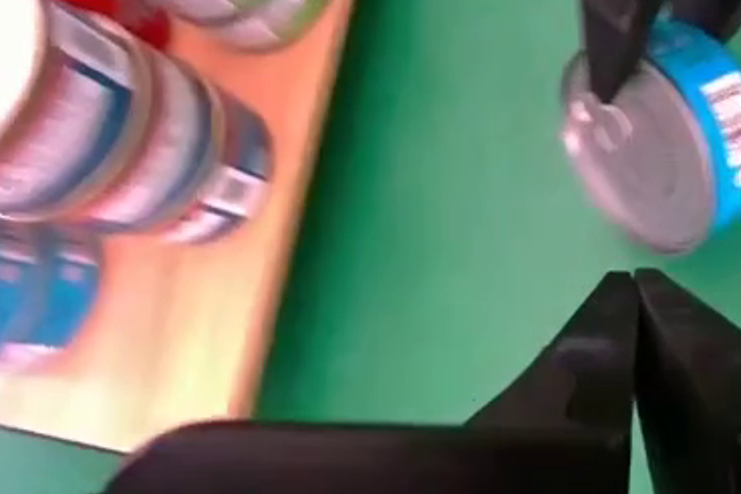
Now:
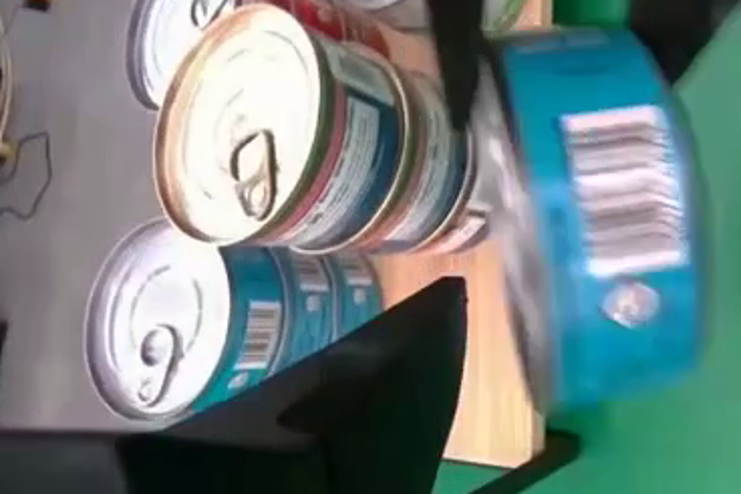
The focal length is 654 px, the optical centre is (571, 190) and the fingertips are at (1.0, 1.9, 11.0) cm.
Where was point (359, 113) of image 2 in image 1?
[83, 88]
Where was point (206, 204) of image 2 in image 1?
out of view
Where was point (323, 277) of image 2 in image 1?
[29, 247]
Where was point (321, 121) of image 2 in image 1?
[29, 87]
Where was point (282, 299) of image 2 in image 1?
out of view
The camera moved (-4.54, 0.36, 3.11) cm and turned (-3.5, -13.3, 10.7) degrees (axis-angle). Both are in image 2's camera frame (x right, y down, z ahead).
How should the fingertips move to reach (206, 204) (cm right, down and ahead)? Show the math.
Same point in image 1: out of view, so can't triangulate
Depth ~ 22.7 cm
Right of the camera = (x - centre x) * depth / focal length = (206 - 571) * 22.7 / 654 = -12.7 cm
Down from the camera = (y - centre y) * depth / focal length = (204 - 190) * 22.7 / 654 = 0.5 cm
Offset = (right, down, depth) - fingertips = (-12.7, 0.5, 22.7) - (1.0, 1.9, 11.0) = (-13.7, -1.4, 11.7) cm
Would closing now pinch that exact spot? no
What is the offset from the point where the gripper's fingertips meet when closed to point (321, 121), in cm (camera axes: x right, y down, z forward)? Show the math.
Same point in image 1: (29, 87)
Lens distortion: small
With the camera's turn undone = (29, 87) rotated by (3.5, 13.3, -10.7) degrees = (233, 139)
Disparity in x = 233 - 321 = -88 px
Pixels from centre = 233 - 571 = -338 px
Depth = (focal length * move right - pixels from centre * move ahead) / disparity = (654 * (-4.54) - (-338) * 3.11) / (-88) = (-2969.16 - (-1051.18)) / (-88) = -1917.98 / (-88) = 21.8 cm
Right of the camera = (x - centre x) * depth / focal length = (321 - 571) * 21.8 / 654 = -8.3 cm
Down from the camera = (y - centre y) * depth / focal length = (121 - 190) * 21.8 / 654 = -2.3 cm
Offset = (right, down, depth) - fingertips = (-8.3, -2.3, 21.8) - (1.0, 1.9, 11.0) = (-9.3, -4.2, 10.8) cm
Would closing now pinch that exact spot? no
